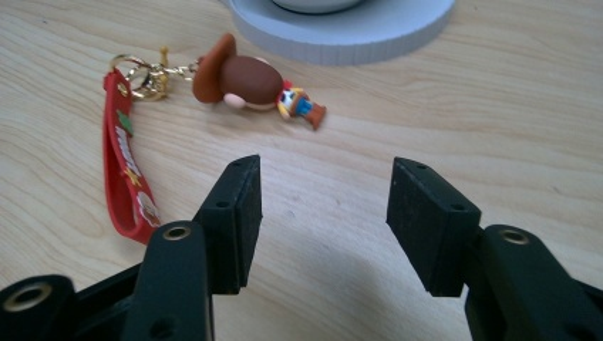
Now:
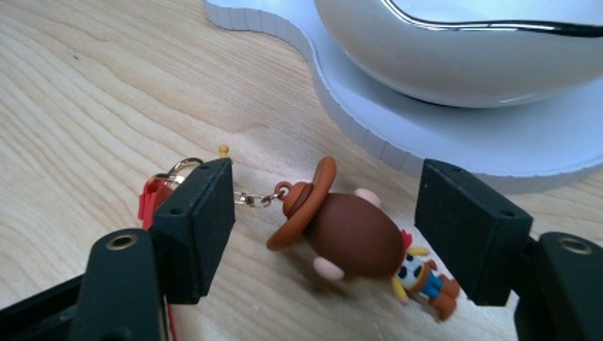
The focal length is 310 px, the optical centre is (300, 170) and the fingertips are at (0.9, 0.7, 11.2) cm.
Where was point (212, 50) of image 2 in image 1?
[156, 8]
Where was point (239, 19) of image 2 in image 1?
out of view
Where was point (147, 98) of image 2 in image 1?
[106, 41]
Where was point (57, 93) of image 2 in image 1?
[32, 45]
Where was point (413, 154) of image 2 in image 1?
[295, 40]
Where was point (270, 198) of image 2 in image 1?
[193, 66]
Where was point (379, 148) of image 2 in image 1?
[275, 45]
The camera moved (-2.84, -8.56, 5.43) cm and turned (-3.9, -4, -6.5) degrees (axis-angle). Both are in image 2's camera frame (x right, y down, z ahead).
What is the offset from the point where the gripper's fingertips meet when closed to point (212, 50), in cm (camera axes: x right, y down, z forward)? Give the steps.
Match in image 1: (156, 8)
Lens distortion: small
Corrected for the turn = (156, 8) rotated by (3.9, 4, 6.5) degrees = (197, -29)
Disparity in y = -29 - 50 = -79 px
Pixels from centre = -29 - 170 = -199 px
Depth = (focal length · move down - pixels from centre · move ahead) / disparity = (310 · (-8.56) - (-199) · 5.43) / (-79) = (-2653.6 - (-1080.57)) / (-79) = -1573.03 / (-79) = 19.9 cm
Right of the camera = (x - centre x) · depth / focal length = (212 - 300) · 19.9 / 310 = -5.6 cm
Down from the camera = (y - centre y) · depth / focal length = (50 - 170) · 19.9 / 310 = -7.7 cm
Offset = (right, down, depth) - fingertips = (-5.6, -7.7, 19.9) - (0.9, 0.7, 11.2) = (-6.5, -8.4, 8.7) cm
If I closed now, would that point be between the fingertips? no
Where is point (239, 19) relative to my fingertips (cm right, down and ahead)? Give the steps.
Match in image 1: out of view, so can't triangulate
Depth by eye ≈ 19.5 cm
Right of the camera = (x - centre x) · depth / focal length = (239 - 300) · 19.5 / 310 = -3.8 cm
Down from the camera = (y - centre y) · depth / focal length = (19 - 170) · 19.5 / 310 = -9.5 cm
Offset = (right, down, depth) - fingertips = (-3.8, -9.5, 19.5) - (0.9, 0.7, 11.2) = (-4.7, -10.2, 8.3) cm
If I closed now, would that point be between the fingertips? no
